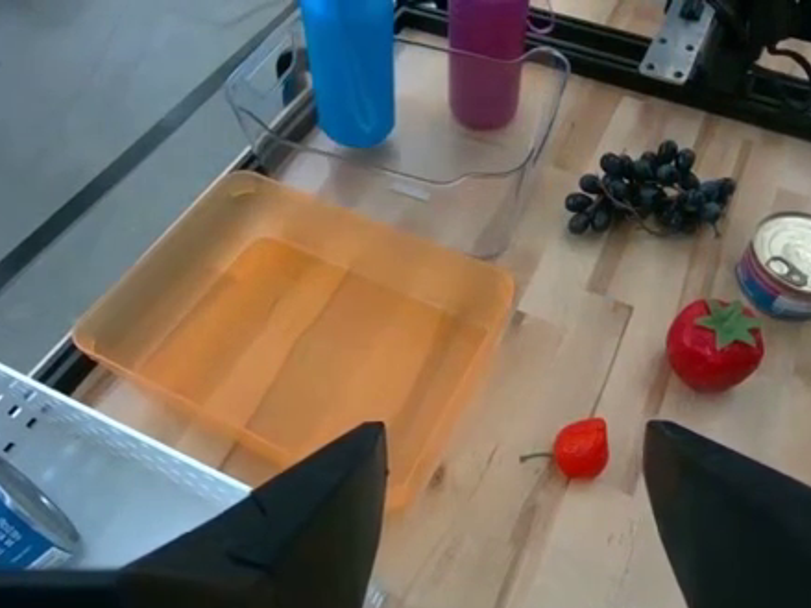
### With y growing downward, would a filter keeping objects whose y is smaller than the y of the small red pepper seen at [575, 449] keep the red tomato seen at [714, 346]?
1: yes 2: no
1

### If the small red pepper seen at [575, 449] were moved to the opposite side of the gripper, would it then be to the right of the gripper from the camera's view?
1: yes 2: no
2

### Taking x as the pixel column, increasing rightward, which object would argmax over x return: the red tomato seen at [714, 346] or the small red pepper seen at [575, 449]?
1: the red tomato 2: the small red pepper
1

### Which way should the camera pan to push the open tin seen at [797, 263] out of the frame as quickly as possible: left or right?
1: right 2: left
2

